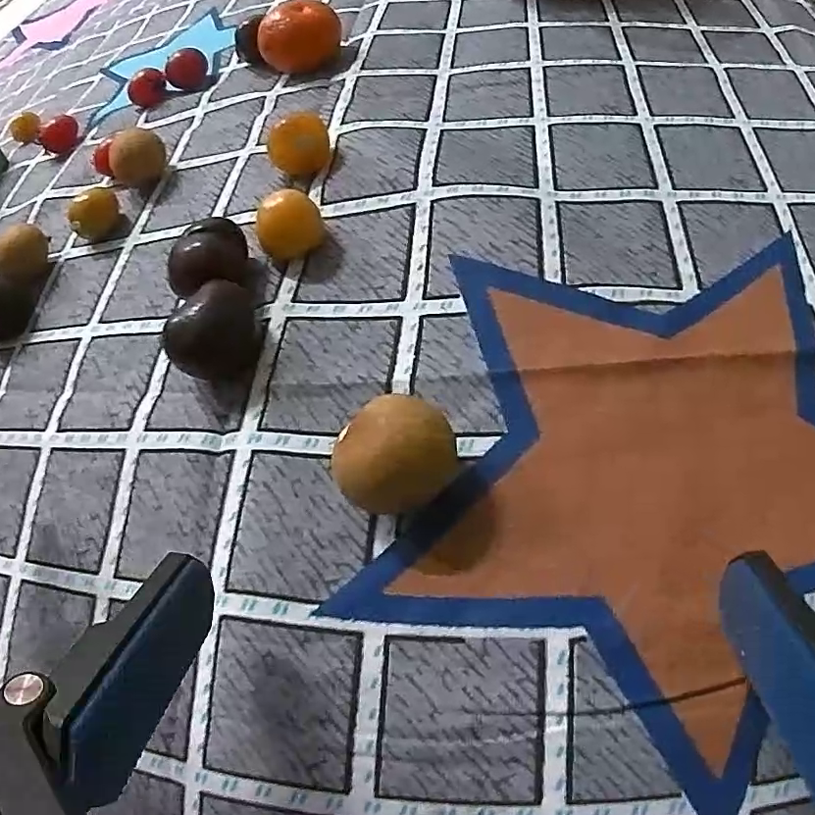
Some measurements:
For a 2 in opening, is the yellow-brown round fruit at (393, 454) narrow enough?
yes
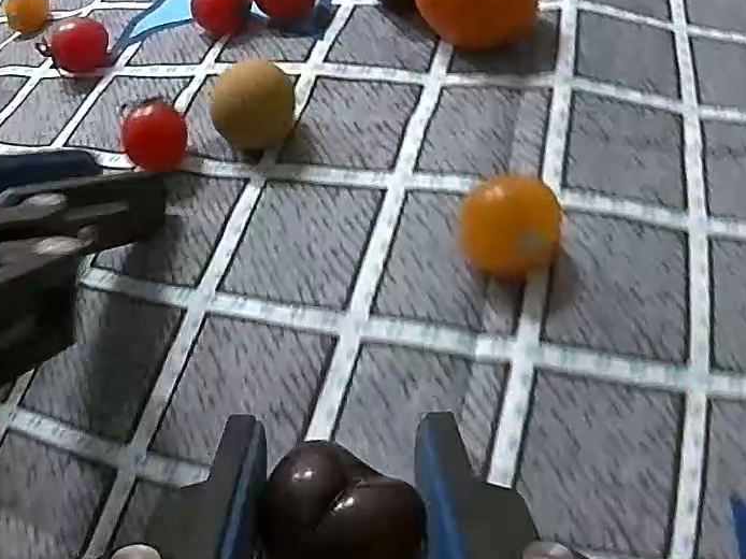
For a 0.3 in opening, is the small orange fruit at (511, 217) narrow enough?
no
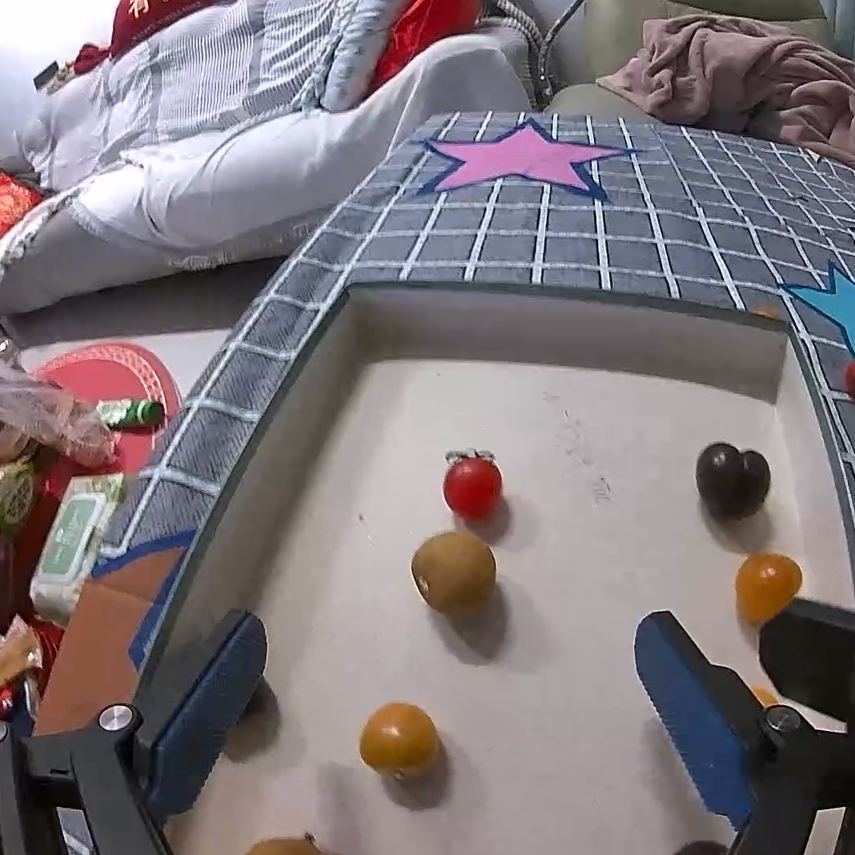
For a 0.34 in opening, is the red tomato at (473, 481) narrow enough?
no
